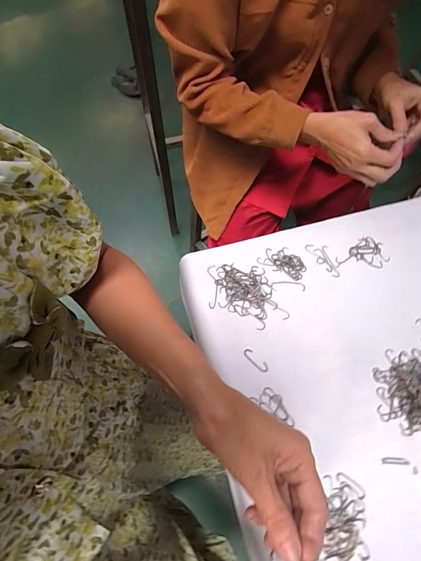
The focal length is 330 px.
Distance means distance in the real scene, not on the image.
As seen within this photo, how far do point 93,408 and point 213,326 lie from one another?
0.589 ft

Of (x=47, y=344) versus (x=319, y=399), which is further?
(x=319, y=399)

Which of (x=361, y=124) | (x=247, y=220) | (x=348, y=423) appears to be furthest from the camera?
(x=247, y=220)

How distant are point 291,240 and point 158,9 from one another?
384 millimetres

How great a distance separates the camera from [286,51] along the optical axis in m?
0.515

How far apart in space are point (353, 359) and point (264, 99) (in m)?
0.402

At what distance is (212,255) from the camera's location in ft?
1.664

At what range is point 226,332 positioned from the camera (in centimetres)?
45.3

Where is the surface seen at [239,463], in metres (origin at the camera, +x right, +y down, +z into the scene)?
(0.020, 0.128, 0.230)

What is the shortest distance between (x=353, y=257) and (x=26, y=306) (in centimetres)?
44.8

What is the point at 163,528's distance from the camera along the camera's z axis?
481 mm

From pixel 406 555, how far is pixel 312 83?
68.0 cm

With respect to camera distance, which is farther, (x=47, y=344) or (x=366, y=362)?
(x=366, y=362)

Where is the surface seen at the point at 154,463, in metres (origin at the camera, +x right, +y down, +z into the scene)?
(-0.086, 0.282, 0.507)

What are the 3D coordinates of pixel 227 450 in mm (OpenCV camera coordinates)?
(12, 120, 234)

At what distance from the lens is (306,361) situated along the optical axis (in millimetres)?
436

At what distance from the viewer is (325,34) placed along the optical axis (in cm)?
51.5

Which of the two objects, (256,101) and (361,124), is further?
(256,101)

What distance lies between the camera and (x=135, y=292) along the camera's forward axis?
1.108 feet

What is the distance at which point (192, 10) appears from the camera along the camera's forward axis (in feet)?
1.449

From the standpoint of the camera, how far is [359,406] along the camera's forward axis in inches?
16.37

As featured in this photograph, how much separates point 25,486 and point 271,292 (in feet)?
1.158

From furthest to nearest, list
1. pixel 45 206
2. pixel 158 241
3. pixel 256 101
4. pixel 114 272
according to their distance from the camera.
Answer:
1. pixel 158 241
2. pixel 256 101
3. pixel 114 272
4. pixel 45 206
